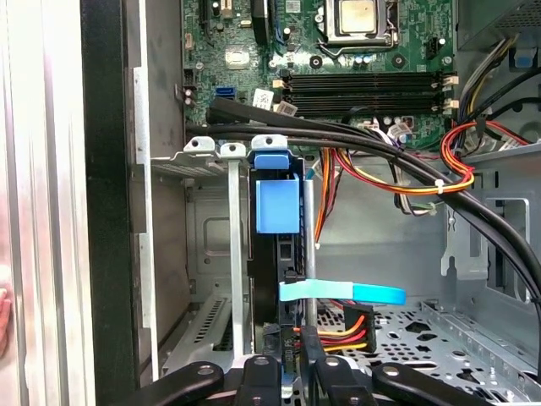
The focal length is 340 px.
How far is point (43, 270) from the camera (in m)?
0.325
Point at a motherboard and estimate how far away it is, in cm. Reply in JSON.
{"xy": [330, 57], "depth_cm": 30.1}
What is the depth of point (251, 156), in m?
0.168
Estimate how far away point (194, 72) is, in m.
0.295
